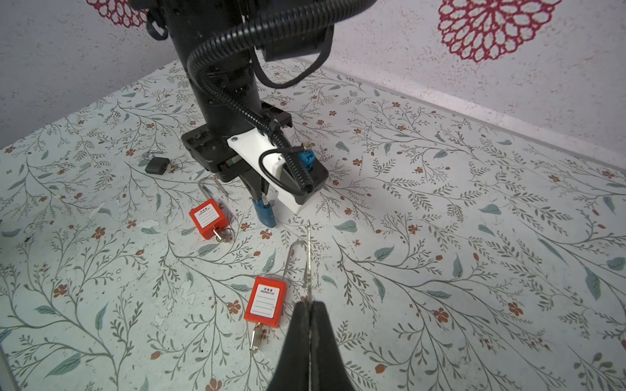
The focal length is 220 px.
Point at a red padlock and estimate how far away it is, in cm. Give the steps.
Position in the image: (209, 219)
Endpoints: (200, 204), (221, 238)
Size in pixels = √((221 - 200)² + (238 - 204)²) = 40 px
Actual size ≈ 6.1 cm
Depth = focal length · actual size / size in pixels = 220 · 6.1 / 40 = 33.5 cm
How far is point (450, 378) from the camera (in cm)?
22.9
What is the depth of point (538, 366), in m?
0.233
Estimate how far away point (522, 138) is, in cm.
42.7
